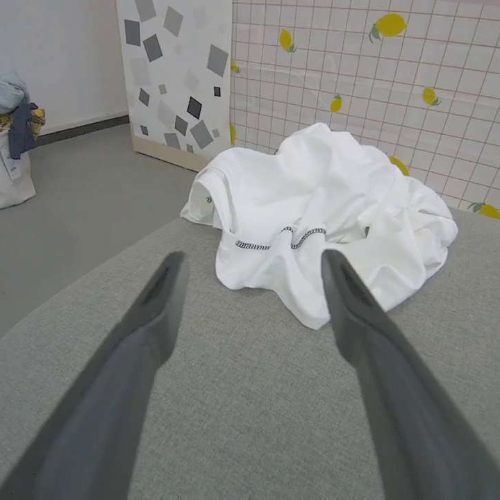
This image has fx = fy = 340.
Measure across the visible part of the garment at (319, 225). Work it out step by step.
True size ≈ 23.4 cm
Edge pixels: (204, 169), (427, 278)
Size in the image = √((427 − 204)² + (278 − 169)²) = 248 px
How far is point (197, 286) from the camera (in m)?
0.313
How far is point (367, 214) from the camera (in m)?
0.336
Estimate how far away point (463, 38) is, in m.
0.750
